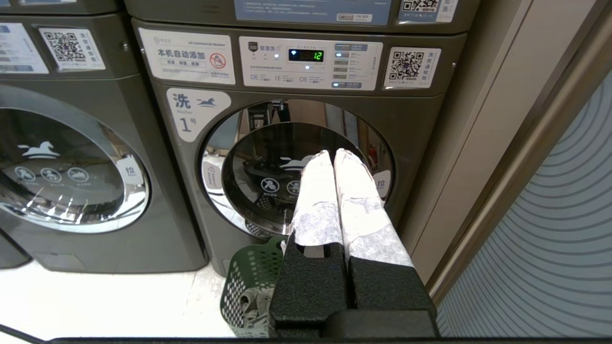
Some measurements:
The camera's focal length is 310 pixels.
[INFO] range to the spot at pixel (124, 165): 0.860 m.
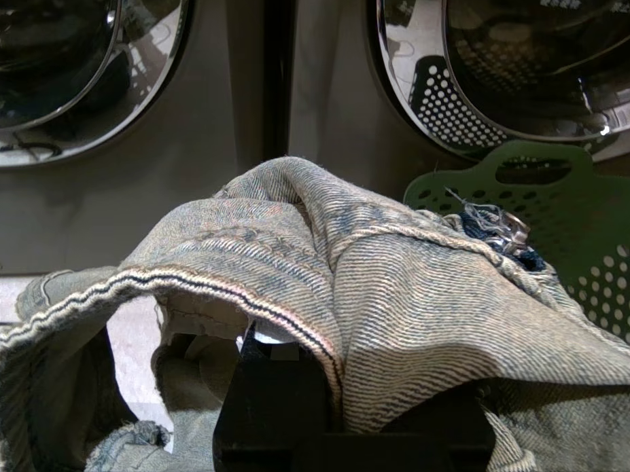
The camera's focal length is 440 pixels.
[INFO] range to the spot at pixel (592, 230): 0.694 m.
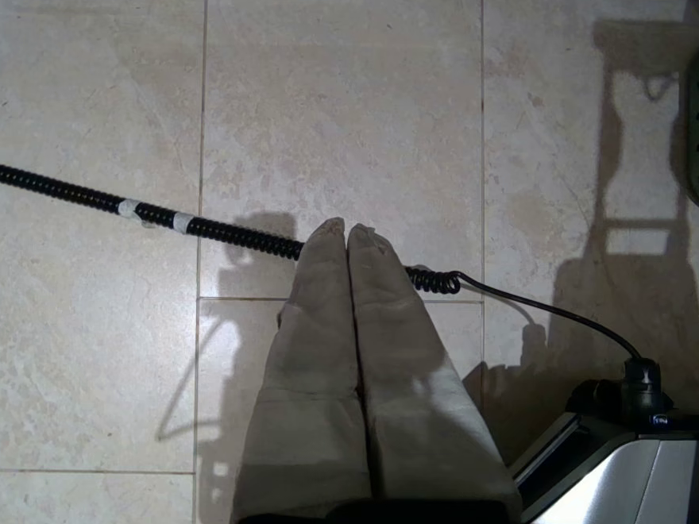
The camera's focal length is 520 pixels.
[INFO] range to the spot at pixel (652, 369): 0.419 m.
